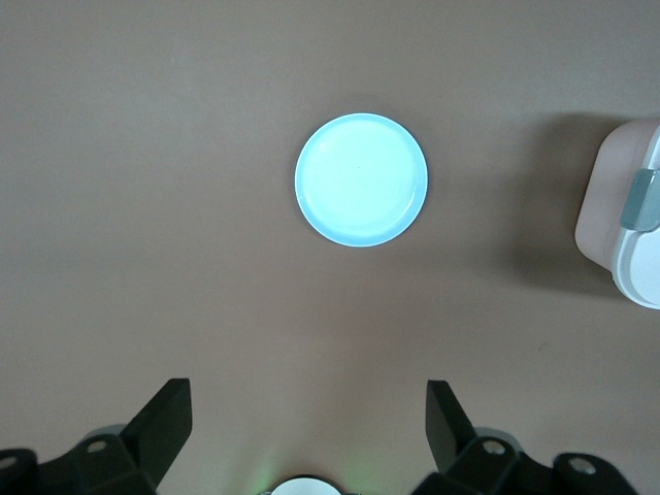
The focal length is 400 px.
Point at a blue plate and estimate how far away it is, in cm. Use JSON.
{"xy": [361, 170], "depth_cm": 56.6}
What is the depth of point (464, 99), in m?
0.541
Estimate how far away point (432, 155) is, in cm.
56.2
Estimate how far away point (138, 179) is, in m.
0.584
